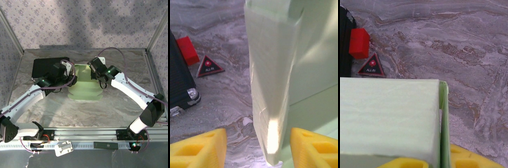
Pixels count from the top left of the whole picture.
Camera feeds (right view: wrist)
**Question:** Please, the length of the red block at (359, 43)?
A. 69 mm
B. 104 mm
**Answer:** A. 69 mm

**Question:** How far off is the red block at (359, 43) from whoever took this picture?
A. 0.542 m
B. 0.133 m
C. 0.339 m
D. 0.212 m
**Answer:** C. 0.339 m

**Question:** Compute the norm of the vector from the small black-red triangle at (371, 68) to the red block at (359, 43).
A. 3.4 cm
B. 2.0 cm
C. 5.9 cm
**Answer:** C. 5.9 cm

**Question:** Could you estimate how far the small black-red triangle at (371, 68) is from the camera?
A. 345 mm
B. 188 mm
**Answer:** A. 345 mm

